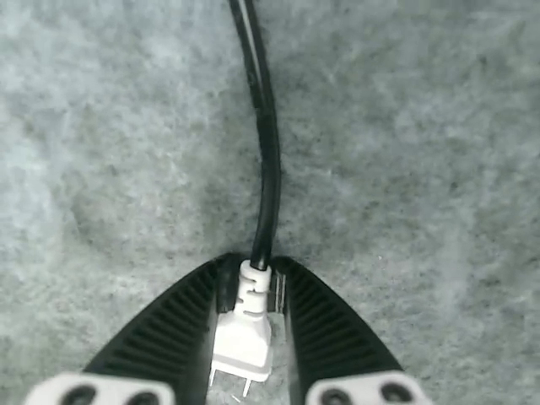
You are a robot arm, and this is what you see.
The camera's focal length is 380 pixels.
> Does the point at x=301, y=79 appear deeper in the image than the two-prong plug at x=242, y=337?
No.
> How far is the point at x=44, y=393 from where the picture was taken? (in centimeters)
Approximately 7.0 centimeters.
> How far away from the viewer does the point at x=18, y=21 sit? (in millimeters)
Approximately 87 millimeters.
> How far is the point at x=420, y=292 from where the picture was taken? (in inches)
Approximately 4.7 inches.
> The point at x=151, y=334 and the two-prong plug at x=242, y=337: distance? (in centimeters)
Approximately 3.5 centimeters.
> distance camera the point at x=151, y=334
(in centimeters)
Approximately 8.8 centimeters.
